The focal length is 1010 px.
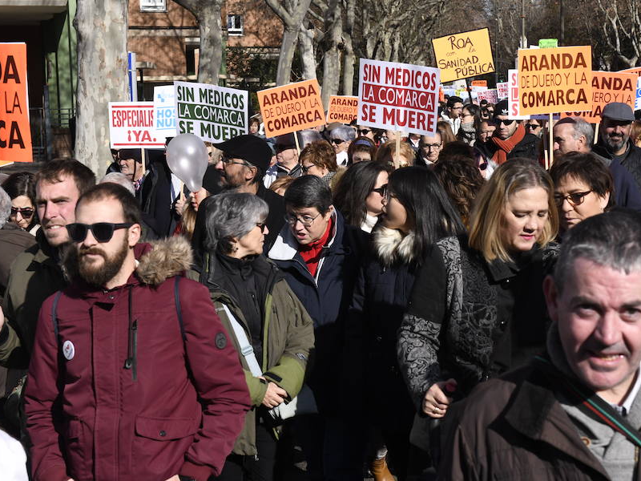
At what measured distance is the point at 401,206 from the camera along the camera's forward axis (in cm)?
488

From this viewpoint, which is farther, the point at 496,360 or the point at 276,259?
the point at 276,259

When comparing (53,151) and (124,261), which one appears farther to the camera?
(53,151)

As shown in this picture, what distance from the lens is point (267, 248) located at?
256 inches

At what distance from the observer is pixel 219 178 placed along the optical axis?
856 centimetres

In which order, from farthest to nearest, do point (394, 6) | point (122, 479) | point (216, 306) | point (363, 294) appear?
1. point (394, 6)
2. point (363, 294)
3. point (216, 306)
4. point (122, 479)

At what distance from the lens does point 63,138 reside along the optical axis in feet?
83.1

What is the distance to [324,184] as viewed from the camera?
5605mm

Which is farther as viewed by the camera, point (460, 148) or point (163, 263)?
point (460, 148)

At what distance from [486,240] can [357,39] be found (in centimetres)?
4900

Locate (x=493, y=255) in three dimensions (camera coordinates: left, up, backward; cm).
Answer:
(-65, -6, -380)

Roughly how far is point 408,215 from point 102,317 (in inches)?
72.5

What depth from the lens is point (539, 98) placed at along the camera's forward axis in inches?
355

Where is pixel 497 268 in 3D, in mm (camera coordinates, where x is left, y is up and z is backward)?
(-662, -103, -3766)

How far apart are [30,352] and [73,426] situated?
96 centimetres

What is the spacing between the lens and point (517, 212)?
3.88 meters

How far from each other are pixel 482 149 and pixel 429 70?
3132 mm

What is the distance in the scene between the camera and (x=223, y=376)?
363cm

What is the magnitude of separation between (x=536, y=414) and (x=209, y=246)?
111 inches

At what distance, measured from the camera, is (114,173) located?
7.03 m

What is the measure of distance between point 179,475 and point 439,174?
10.5 feet

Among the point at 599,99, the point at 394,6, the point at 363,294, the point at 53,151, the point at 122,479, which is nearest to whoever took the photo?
the point at 122,479

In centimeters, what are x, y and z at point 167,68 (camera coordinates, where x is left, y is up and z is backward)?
(743, 836, -4922)
